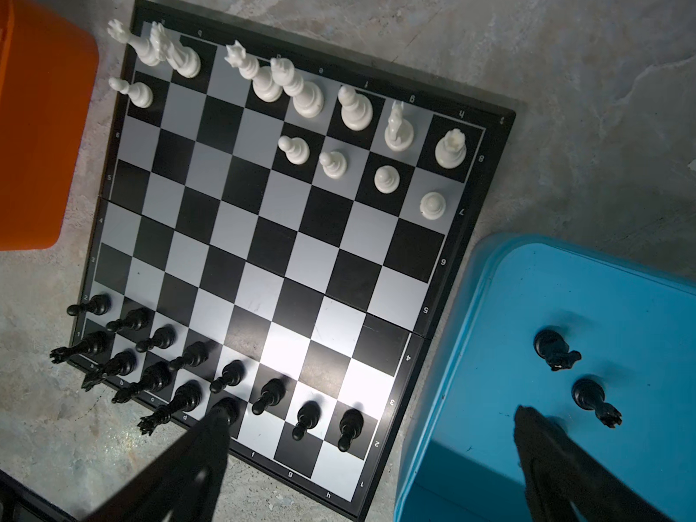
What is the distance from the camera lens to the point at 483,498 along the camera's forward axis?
8.04 inches

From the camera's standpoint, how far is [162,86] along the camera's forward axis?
0.226m

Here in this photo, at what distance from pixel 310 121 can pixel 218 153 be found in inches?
2.86

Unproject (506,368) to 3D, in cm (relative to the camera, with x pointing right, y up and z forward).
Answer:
(10.8, -6.8, 19.2)

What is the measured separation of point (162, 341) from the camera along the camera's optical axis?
0.234 metres

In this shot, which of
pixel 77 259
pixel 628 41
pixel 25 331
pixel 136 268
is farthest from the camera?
pixel 25 331

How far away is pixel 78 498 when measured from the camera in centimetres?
31.0

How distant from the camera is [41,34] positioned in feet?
0.734

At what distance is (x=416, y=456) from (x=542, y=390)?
0.099 m

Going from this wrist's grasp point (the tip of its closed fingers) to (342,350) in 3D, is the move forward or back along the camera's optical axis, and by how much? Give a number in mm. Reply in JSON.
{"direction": "forward", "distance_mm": 112}

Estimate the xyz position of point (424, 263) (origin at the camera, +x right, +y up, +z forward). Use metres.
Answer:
(0.051, -0.001, 0.187)

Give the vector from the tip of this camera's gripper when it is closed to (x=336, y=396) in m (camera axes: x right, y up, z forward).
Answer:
(-0.014, -0.041, 0.117)

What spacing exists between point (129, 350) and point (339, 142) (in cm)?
23.1

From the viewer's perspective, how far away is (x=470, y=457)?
0.204 metres

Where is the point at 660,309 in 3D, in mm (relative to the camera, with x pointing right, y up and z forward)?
(191, -28, 166)

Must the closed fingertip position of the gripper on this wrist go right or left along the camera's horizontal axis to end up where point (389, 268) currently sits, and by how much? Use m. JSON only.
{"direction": "right", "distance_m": 0.022}

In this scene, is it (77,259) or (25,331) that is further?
(25,331)

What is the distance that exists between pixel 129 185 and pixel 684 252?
0.384 m

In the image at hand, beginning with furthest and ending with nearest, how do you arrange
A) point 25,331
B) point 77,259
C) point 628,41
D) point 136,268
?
point 25,331, point 77,259, point 136,268, point 628,41

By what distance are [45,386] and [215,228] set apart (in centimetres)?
24.9

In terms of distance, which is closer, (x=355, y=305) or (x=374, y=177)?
(x=374, y=177)

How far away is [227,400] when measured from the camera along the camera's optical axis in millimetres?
234

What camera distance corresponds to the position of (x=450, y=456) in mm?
208

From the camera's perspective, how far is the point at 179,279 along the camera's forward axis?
0.236m

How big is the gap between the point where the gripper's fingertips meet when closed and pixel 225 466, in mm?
50

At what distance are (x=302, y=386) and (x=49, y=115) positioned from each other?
0.276 m

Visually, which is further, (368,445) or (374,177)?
(368,445)
